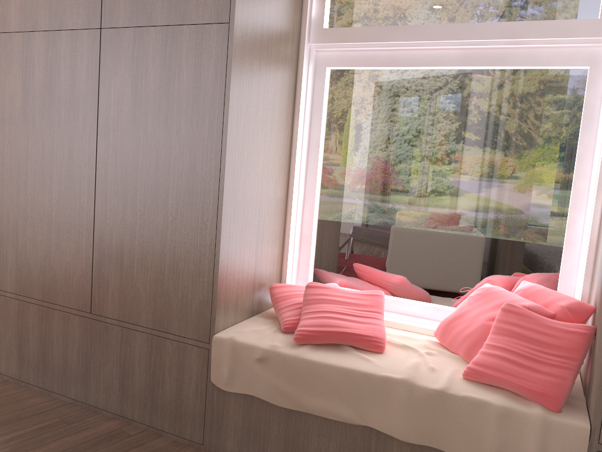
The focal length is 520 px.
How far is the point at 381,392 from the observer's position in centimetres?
190

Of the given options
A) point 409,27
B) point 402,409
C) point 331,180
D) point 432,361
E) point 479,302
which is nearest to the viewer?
point 402,409

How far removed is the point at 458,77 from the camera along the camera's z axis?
2403 millimetres

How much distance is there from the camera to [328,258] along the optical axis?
2.74 m

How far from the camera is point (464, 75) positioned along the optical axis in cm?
239

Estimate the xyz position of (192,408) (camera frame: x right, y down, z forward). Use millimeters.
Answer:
(-474, 796, 2280)

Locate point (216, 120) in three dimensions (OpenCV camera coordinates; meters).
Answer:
(-0.35, -0.43, 2.12)

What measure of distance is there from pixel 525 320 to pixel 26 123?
2445mm

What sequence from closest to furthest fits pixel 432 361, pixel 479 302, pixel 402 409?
pixel 402 409, pixel 432 361, pixel 479 302

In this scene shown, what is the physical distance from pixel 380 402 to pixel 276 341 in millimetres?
488

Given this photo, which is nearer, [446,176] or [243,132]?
[243,132]

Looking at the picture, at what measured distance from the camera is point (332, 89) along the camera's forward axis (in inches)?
105

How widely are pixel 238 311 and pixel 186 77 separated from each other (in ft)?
3.41

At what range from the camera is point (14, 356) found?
2.75 meters

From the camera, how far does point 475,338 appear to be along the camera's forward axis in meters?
2.05

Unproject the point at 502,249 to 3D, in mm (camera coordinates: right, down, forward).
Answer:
(921, 109, 2378)

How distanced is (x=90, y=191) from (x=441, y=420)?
5.92ft

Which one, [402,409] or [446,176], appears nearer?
[402,409]

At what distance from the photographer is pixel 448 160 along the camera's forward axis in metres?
2.45

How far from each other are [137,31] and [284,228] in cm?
114

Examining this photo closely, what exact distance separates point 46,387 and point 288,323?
1.37m

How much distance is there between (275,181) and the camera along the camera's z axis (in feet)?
8.32

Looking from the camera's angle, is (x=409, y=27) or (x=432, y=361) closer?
(x=432, y=361)
